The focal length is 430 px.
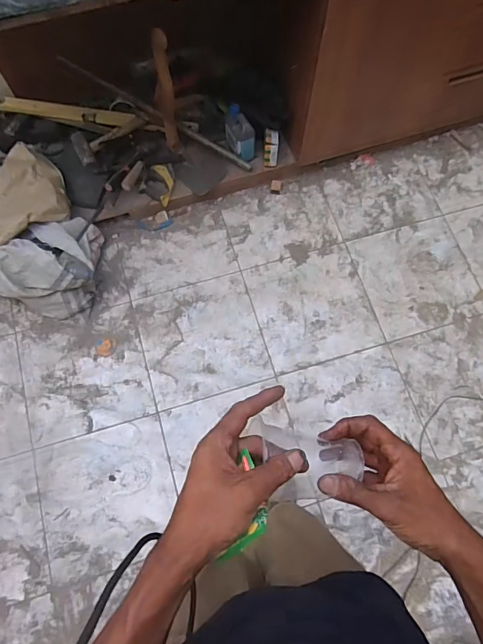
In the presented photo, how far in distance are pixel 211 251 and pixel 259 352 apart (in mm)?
421

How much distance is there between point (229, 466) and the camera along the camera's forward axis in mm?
366

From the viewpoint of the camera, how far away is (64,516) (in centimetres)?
125.6

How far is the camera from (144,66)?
4.914 feet

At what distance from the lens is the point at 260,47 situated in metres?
1.357

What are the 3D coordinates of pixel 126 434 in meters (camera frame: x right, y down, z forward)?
(-0.361, 0.354, 1.335)

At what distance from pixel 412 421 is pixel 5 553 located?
50.25 inches

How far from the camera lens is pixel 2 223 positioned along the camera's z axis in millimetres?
1330

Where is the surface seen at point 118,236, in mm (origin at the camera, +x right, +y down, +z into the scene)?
(-445, -309, 1539)

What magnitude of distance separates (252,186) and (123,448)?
1.039 meters

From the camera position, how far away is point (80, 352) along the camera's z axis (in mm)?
1413

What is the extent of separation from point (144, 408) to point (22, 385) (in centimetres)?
40.7

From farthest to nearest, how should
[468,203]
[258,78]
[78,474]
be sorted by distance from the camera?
[468,203] → [258,78] → [78,474]

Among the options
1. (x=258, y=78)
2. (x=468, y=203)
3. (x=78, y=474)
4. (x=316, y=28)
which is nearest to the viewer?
(x=316, y=28)

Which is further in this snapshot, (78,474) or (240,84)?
(240,84)

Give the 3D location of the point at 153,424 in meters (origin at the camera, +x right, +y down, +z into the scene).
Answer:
(-0.278, 0.325, 1.351)

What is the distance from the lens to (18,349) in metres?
1.419

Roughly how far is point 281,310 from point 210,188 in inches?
20.75

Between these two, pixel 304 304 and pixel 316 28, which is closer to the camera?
pixel 316 28

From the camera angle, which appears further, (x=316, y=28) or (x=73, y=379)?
(x=73, y=379)

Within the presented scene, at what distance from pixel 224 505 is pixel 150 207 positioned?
53.19 inches

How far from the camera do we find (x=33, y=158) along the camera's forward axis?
1444mm

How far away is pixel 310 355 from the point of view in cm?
142.2
